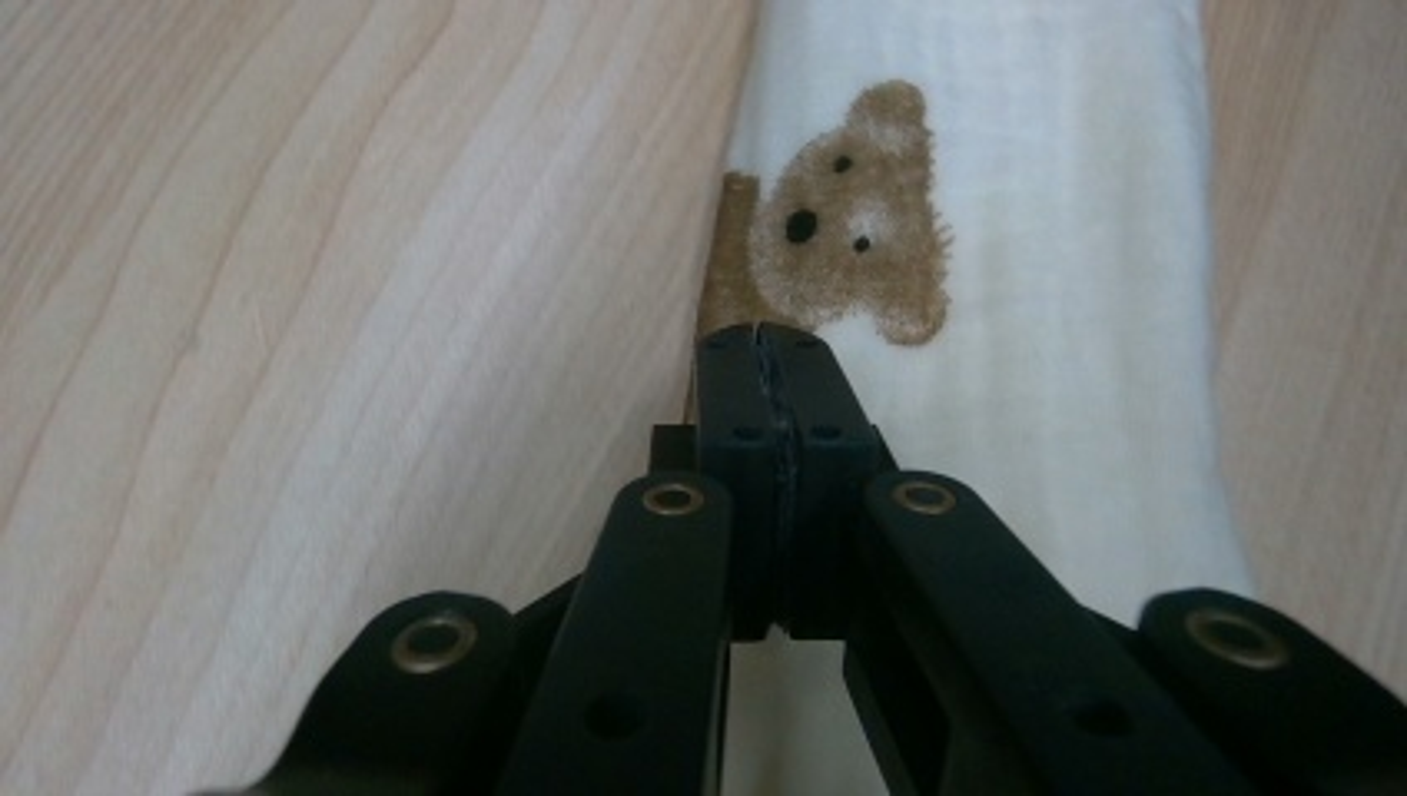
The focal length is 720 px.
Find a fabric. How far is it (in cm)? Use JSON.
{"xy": [963, 207], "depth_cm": 12.2}
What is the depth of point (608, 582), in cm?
6.4
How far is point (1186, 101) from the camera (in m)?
0.128
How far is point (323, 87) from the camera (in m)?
0.127
